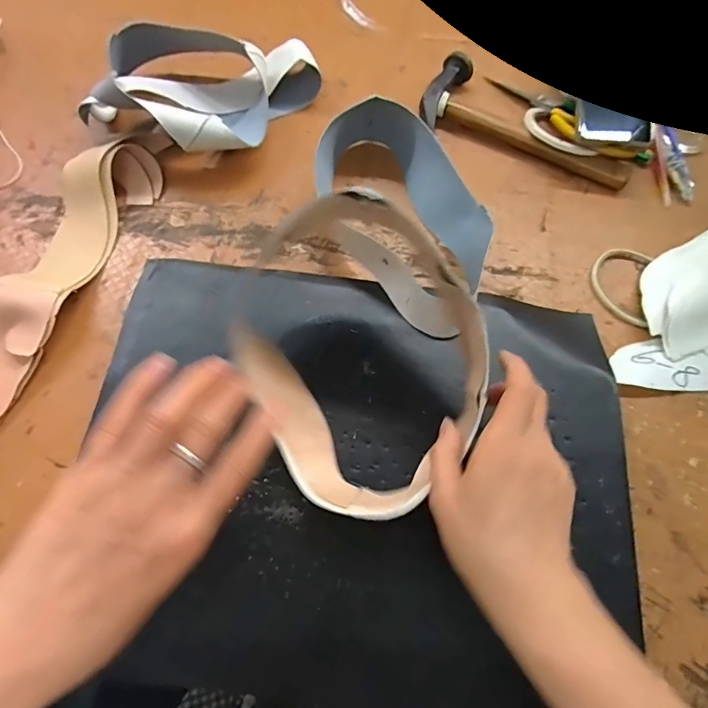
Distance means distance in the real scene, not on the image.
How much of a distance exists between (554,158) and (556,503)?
0.388 meters

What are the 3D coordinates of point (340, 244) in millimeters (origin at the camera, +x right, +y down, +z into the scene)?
(-13, -108, 435)

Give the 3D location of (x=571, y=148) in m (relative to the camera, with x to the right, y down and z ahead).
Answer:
(0.229, -0.217, 0.467)

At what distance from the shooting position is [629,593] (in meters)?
0.308

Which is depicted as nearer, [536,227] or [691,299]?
[691,299]

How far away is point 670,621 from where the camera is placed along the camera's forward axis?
32.0 centimetres

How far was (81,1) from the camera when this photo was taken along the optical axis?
71.9 cm

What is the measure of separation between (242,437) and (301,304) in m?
0.162

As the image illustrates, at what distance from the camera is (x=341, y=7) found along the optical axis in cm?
61.1

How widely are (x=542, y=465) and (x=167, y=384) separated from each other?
0.217 m

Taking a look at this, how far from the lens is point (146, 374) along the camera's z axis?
0.756ft

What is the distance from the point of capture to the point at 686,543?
1.107ft

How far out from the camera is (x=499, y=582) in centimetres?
23.8

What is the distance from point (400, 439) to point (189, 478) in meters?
0.171

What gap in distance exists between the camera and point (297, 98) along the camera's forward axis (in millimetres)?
496

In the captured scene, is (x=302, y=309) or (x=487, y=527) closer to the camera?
(x=487, y=527)

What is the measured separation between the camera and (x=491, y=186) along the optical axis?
1.552 feet

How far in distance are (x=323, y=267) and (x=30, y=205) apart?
29.8 cm

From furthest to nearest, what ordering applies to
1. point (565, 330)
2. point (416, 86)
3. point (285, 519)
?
point (416, 86), point (565, 330), point (285, 519)

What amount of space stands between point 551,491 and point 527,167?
367 millimetres

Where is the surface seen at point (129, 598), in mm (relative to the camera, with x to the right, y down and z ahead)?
(-105, 114, 206)

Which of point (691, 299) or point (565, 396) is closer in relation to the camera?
point (565, 396)

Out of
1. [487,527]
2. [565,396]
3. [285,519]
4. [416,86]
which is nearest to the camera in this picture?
[487,527]
